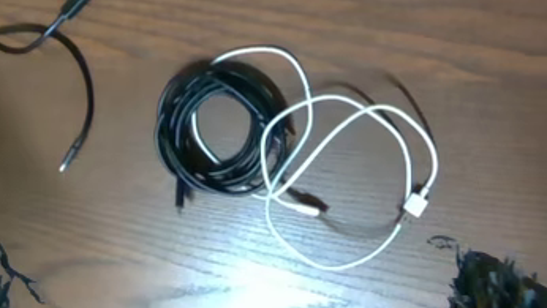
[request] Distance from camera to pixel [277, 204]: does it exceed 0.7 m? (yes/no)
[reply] No.
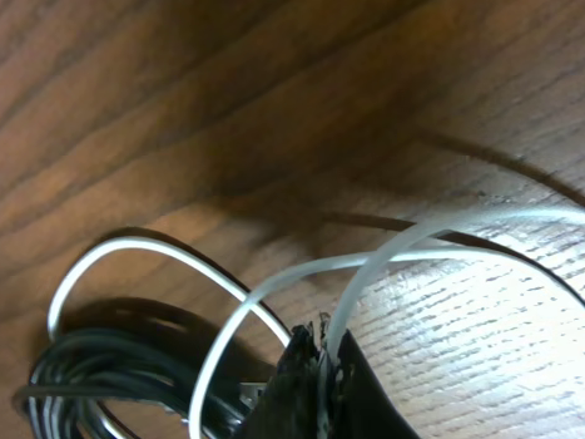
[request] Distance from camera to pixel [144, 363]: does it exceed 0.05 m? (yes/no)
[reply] Yes.
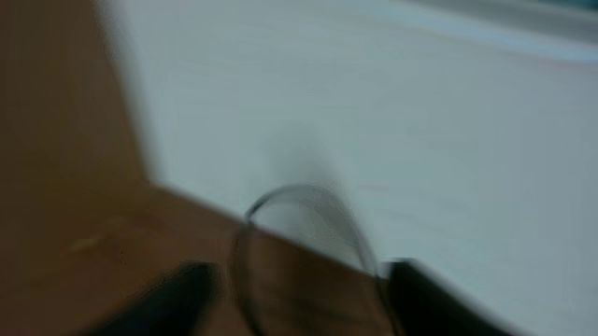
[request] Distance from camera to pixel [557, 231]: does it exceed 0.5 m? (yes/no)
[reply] No.
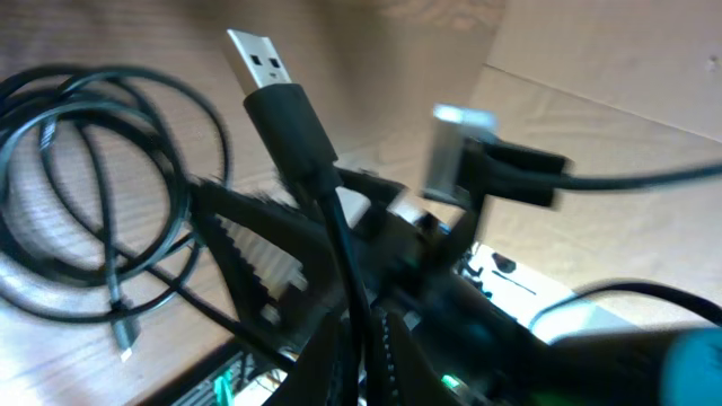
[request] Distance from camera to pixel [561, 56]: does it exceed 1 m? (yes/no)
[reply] No.
